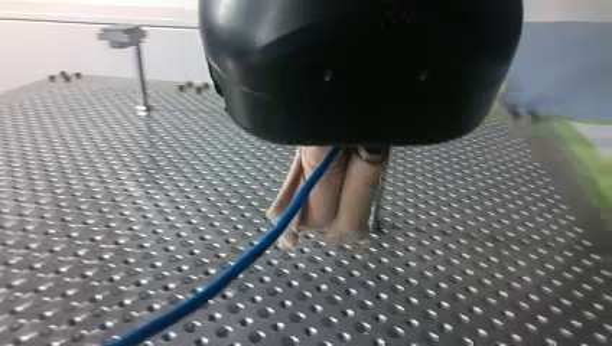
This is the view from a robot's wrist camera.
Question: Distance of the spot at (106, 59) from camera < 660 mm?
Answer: nope

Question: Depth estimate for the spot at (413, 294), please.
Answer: About 294 mm from the camera.

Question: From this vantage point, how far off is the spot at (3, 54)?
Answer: I'd say 1312 mm.

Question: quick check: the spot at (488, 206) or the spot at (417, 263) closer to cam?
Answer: The spot at (417, 263), it seems.

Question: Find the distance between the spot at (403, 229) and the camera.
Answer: Around 364 mm.

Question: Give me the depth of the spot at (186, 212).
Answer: Maybe 380 mm.

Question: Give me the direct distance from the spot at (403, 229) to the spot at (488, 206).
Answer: My estimate is 96 mm.

